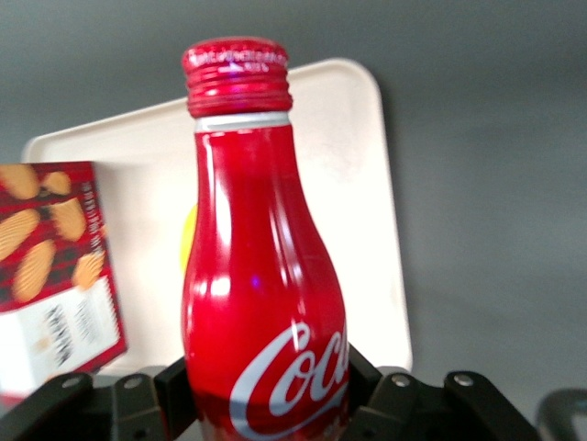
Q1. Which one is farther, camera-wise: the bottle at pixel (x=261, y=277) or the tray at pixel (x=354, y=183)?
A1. the tray

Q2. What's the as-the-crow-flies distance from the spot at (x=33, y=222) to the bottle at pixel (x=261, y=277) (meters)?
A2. ~0.302 meters

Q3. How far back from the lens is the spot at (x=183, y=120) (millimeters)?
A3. ~314 millimeters

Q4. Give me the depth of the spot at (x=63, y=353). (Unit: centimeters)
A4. ~31.6 centimeters

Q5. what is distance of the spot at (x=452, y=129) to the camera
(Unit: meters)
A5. ~0.252 meters

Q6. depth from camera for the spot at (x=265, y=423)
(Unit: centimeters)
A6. ~8.7 centimeters

